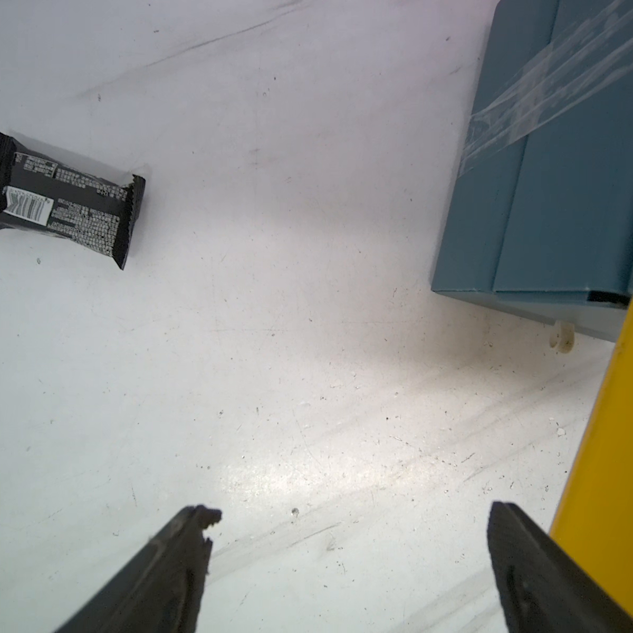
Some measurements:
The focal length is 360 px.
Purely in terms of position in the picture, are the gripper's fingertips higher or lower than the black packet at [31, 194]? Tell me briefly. In the picture, the gripper's fingertips appear lower than the black packet at [31, 194].
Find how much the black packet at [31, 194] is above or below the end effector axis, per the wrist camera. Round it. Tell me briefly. Offset is 2 inches up.
